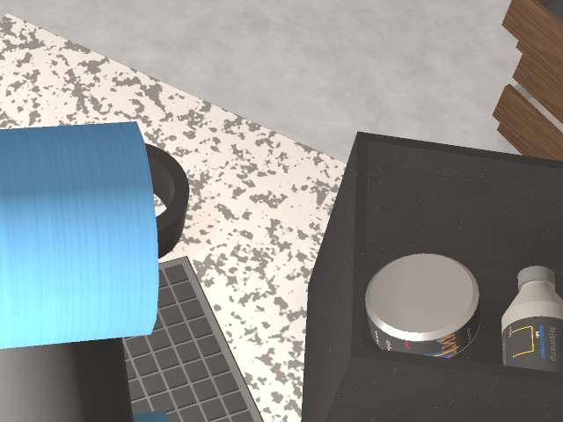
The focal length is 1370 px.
Estimate the real-world distance between the can at (423, 306) and the spot at pixel (219, 60). Answer in a sentence.

Measured in 3D, the distance from the can at (423, 306) to the spot at pixel (219, 60) is 158.4 centimeters.

the depth at the can at (423, 306)? Answer in a sentence.

The z-distance from the camera to the can at (423, 306) is 100.9 centimeters.

Work out how far the spot at pixel (61, 154) is from the camera's viewpoint. Answer in a sentence.

The camera is separated from the spot at pixel (61, 154) by 59.1 centimeters.

Out of the spot at pixel (371, 215) and the spot at pixel (219, 60), which is closer in? Answer in a sentence.

Of the spot at pixel (371, 215) and the spot at pixel (219, 60), nearest the camera position is the spot at pixel (371, 215).

Compare the depth of the spot at pixel (554, 361) and the spot at pixel (499, 54). Which is farther? Answer in a sentence.

Depth comparison of the spot at pixel (554, 361) and the spot at pixel (499, 54): the farther is the spot at pixel (499, 54).

depth from camera for the spot at pixel (301, 359)
Answer in a sentence.

The distance between the lens and the spot at pixel (301, 359) is 118.2 centimeters.

The spot at pixel (371, 215) from the spot at pixel (301, 359), distance? Reply in plain English.

Straight-line distance, the spot at pixel (371, 215) to the spot at pixel (301, 359): 14.8 centimeters.

